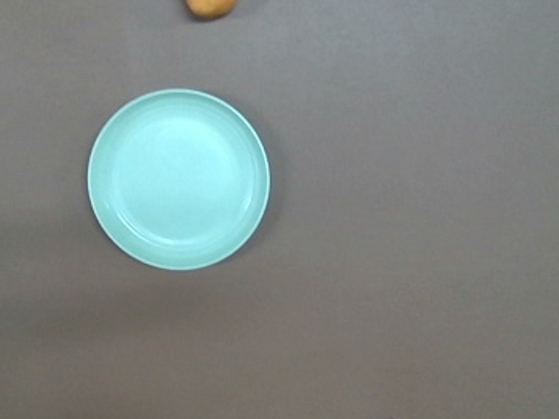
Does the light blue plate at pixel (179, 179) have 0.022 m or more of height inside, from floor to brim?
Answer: no
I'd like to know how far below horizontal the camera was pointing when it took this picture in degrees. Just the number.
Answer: 79
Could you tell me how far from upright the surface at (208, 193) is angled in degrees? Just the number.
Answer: 90
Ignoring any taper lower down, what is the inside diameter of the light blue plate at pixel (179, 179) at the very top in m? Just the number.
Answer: 0.183
